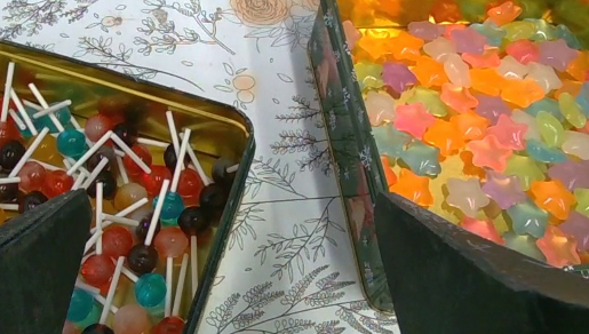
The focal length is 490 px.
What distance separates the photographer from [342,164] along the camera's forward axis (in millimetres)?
248

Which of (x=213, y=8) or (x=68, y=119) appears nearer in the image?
(x=68, y=119)

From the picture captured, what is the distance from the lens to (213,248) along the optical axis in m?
0.178

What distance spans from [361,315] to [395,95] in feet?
0.398

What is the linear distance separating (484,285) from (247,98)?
0.204 m

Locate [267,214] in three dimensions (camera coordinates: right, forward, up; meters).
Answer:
(-0.014, 0.244, -0.023)

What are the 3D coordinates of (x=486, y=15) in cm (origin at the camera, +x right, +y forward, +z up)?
(11.8, 31.5, 9.4)

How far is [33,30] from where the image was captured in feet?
0.903

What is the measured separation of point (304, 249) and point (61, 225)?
136 millimetres

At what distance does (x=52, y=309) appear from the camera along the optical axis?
0.117m

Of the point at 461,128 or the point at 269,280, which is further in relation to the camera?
the point at 461,128

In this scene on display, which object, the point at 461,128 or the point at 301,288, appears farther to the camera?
the point at 461,128

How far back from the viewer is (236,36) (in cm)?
29.6

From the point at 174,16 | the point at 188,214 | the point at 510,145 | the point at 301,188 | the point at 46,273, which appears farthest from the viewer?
the point at 174,16

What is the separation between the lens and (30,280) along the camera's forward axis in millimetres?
104

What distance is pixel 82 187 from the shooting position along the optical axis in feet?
0.688

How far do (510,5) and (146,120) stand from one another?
23.0 centimetres

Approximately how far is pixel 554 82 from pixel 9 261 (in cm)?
29.8

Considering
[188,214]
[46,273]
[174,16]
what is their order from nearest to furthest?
[46,273]
[188,214]
[174,16]

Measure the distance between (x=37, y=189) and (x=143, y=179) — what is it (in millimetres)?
50

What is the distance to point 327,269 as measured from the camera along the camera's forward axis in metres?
0.237

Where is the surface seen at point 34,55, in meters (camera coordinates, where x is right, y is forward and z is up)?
(-0.119, 0.210, 0.051)

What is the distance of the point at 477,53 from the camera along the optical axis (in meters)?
0.302
